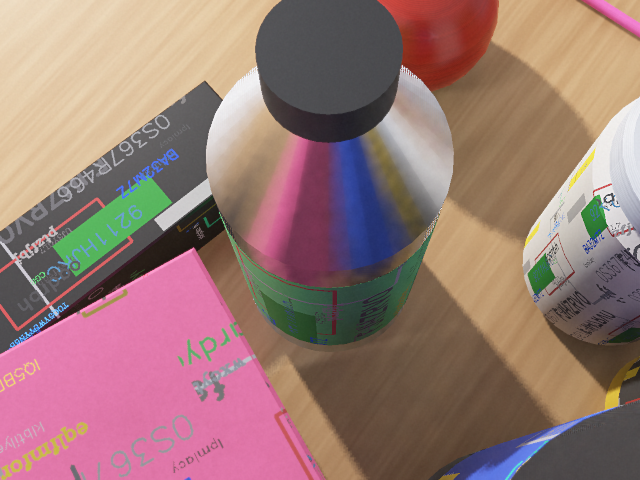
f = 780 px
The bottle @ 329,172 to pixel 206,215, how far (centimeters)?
12.9 cm
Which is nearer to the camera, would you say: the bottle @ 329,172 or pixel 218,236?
The bottle @ 329,172
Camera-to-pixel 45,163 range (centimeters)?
33.3 cm
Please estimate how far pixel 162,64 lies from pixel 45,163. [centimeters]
6.7 cm
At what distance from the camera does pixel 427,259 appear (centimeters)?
31.8 cm
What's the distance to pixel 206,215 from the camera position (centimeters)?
29.7 cm
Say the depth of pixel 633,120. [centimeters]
21.1 cm
